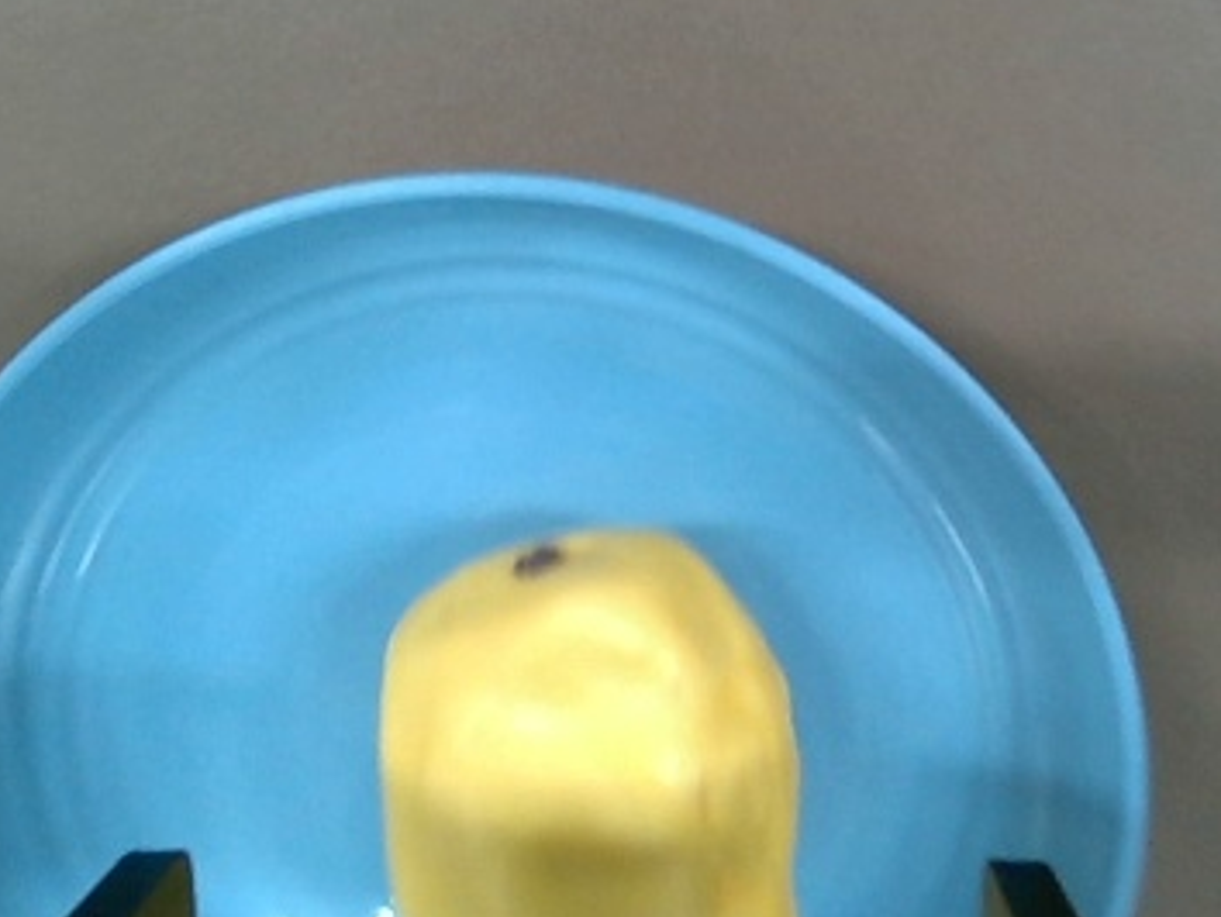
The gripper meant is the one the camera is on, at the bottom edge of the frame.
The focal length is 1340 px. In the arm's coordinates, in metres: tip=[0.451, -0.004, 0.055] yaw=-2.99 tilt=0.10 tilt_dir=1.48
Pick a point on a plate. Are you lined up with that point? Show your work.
Plate: pixel (360, 384)
Where the gripper would land: (609, 824)
Gap right in the picture ≈ -0.041 m
Gap up in the picture ≈ 0.053 m
Picture right, in the arm's axes = (cos(yaw), sin(yaw)) = (cos(-2.99), sin(-2.99)) = (-0.989, -0.151)
Picture up, in the arm's axes = (-sin(yaw), cos(yaw)) = (0.151, -0.989)
Move = gap right · picture right + gap up · picture up = -0.041 · (-0.989, -0.151) + 0.053 · (0.151, -0.989) = (0.049, -0.046) m
Target = tip + move = (0.451, -0.004) + (0.049, -0.046) = (0.500, -0.050) m
Distance to move = √(0.049² + (-0.046)²) = 0.067 m
Lined up (within 0.02 m)? 0.067 ≥ 0.02, so no
